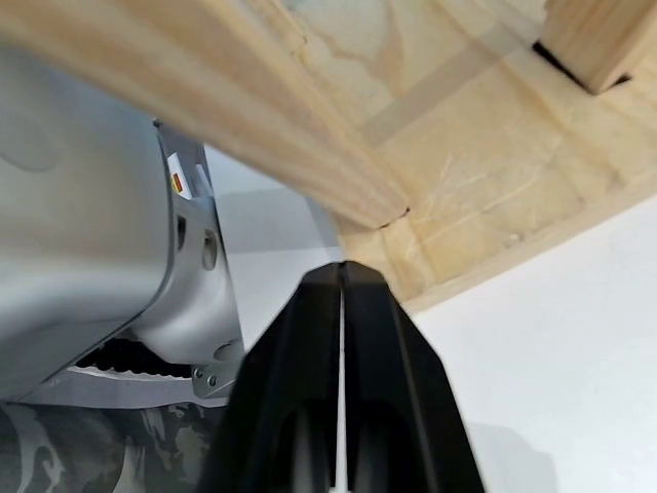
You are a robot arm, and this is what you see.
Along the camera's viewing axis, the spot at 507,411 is 11.7 cm out.
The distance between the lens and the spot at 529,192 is 11.7 cm.
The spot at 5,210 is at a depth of 8.6 cm.
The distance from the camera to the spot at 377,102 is 16.2 cm.
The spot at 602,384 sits 10.9 cm from the camera.
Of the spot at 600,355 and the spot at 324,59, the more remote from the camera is the spot at 324,59.
